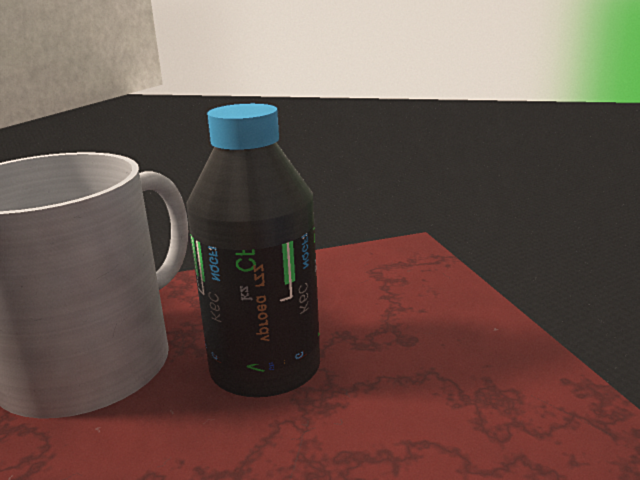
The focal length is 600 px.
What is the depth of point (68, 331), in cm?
26.2
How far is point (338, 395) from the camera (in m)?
0.285
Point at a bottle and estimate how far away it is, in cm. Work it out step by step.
Position in the image: (254, 257)
Edge pixels: (244, 104), (260, 396)
Apparent size = sqrt((260 - 244)^2 + (396 - 104)^2) = 292 px
Actual size: about 13.6 cm
Depth = focal length * actual size / apparent size = 600 * 13.6 / 292 = 27.9 cm
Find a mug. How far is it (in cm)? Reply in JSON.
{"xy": [81, 282], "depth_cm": 25.7}
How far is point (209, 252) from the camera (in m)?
0.260
